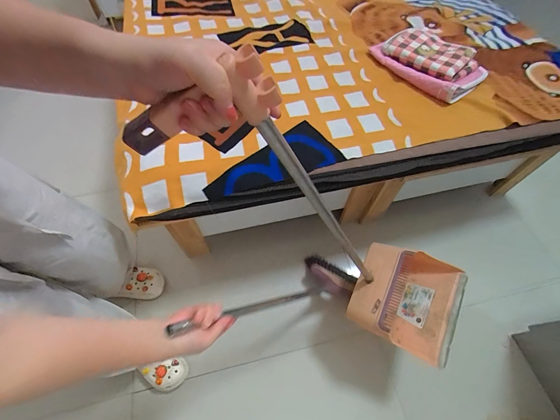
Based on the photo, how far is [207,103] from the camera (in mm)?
230

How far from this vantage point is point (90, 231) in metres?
0.607

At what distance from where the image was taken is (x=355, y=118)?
2.440ft

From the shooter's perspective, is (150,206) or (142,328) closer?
(142,328)

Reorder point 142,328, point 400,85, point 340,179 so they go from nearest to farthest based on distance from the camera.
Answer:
point 142,328 < point 340,179 < point 400,85

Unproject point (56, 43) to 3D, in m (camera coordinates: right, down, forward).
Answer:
(-0.178, -0.132, 0.217)

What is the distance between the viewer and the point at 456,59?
86.0 cm

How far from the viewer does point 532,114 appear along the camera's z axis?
80.0 cm

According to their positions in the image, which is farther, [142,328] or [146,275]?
[146,275]

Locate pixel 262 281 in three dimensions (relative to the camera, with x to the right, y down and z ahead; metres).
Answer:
(-0.073, 0.304, 1.154)

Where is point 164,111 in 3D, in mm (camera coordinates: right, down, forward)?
(-100, -85, 235)

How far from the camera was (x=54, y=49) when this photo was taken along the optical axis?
0.217 metres

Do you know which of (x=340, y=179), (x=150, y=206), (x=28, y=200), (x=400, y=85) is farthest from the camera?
(x=400, y=85)

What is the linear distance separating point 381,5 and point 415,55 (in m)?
0.424

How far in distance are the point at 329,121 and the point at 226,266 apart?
753mm

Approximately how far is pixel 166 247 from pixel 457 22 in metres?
1.526

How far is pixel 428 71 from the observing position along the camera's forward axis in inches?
32.80

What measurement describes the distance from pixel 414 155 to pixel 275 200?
0.385 m

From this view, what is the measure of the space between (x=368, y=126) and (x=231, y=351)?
0.837 m

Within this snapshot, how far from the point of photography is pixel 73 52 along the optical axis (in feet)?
0.701

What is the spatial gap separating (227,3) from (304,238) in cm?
97.2

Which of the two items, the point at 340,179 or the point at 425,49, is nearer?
the point at 340,179

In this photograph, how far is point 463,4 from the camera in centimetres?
118.2
